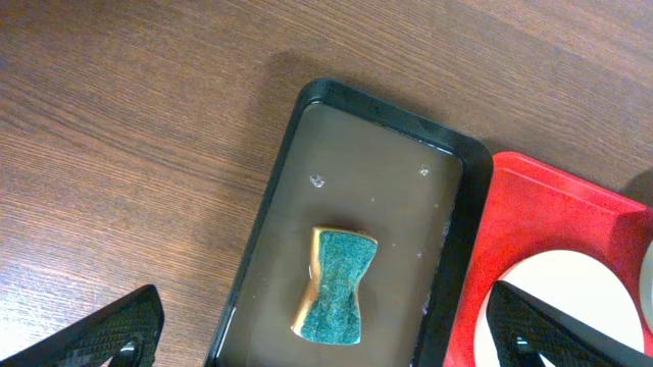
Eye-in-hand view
distance from camera to the red tray at pixel (x=552, y=212)?

13.9 in

lateral delta fingertips to the sponge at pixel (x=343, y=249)

0.5 in right

Estimate how far the red tray at pixel (x=552, y=212) sits to the left or right of the gripper tips.

9.5 in right

How far forward must the end effector still travel before its fingertips come level with the narrow black tray at pixel (x=328, y=92)?

9.2 in

Does the hand's line of travel pass the narrow black tray at pixel (x=328, y=92) at a distance of 1 in or less?

yes

Given the gripper's current pointing direction, how far ahead of the fingertips is the sponge?

6.4 in

